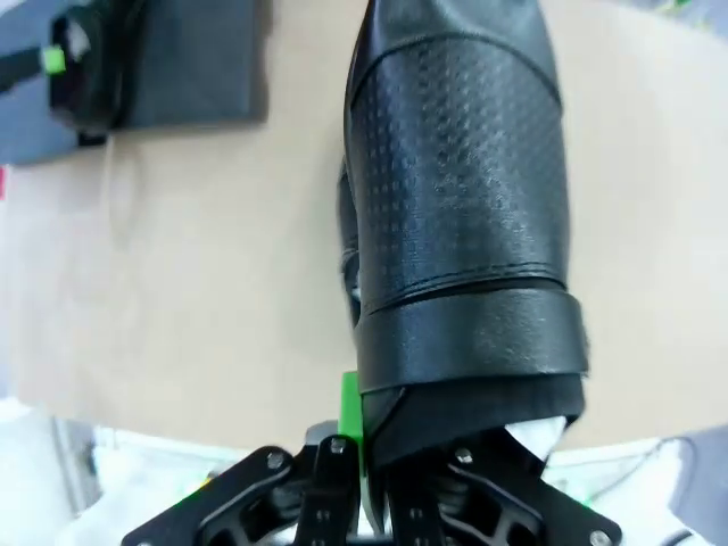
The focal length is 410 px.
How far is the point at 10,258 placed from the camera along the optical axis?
0.467 meters

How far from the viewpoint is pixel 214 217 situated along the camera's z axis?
445 mm

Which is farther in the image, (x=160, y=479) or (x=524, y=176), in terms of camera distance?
(x=160, y=479)

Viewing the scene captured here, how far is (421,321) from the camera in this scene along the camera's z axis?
0.313ft

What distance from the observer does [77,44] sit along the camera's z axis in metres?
0.280

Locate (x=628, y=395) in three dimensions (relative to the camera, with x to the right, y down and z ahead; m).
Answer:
(0.326, 0.143, 0.423)

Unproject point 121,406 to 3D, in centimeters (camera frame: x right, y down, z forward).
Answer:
(-32.1, 16.8, 46.3)

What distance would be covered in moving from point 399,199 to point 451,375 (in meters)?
0.045

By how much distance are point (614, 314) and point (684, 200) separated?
0.602ft

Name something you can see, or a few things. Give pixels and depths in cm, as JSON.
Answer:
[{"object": "glossy black leather shoe", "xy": [455, 193], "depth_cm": 9.7}, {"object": "low matte black stand", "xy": [187, 69], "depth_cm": 36.6}]

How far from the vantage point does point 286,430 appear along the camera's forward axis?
1.477 feet

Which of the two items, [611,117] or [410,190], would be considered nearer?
[410,190]

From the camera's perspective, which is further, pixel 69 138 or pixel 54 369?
pixel 54 369

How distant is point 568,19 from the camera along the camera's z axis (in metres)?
0.409

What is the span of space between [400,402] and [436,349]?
0.016 m

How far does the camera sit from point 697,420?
41.7 cm

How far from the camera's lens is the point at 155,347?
1.496 feet

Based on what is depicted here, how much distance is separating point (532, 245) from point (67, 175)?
23.39 inches
